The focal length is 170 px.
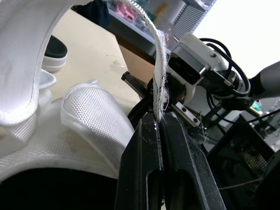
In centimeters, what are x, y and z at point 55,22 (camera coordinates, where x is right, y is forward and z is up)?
(-4.5, 9.0, 4.4)

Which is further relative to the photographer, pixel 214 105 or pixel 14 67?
pixel 214 105

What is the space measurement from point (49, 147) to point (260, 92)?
362 millimetres

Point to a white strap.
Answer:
(160, 66)

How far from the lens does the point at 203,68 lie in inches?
7.24

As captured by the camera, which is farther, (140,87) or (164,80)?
(140,87)

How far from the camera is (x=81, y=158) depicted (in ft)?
0.31

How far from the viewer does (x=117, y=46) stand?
1.916ft

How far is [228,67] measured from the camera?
0.864 ft

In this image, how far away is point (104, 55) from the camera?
17.58 inches

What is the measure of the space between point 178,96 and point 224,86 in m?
0.05

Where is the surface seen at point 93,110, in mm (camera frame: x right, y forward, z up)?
(-28, 101, -3)

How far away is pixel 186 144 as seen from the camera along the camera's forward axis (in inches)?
2.58

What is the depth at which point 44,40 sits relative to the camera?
0.09m

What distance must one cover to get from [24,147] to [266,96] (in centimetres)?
38.1

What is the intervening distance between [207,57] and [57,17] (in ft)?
0.49

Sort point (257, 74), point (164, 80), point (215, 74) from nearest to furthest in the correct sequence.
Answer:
point (164, 80)
point (215, 74)
point (257, 74)

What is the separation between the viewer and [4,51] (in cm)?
7.8
